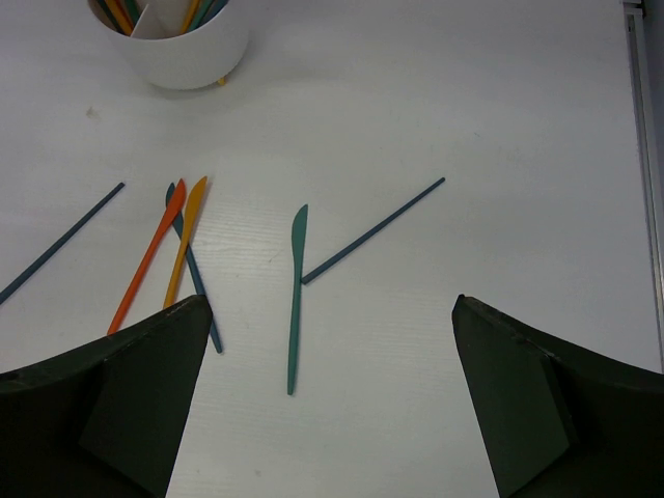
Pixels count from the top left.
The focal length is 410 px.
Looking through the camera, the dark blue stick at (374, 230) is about 42.0 centimetres away.
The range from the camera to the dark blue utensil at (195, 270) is 41.0 centimetres.
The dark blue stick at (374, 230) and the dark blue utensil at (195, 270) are 18.5 centimetres apart.
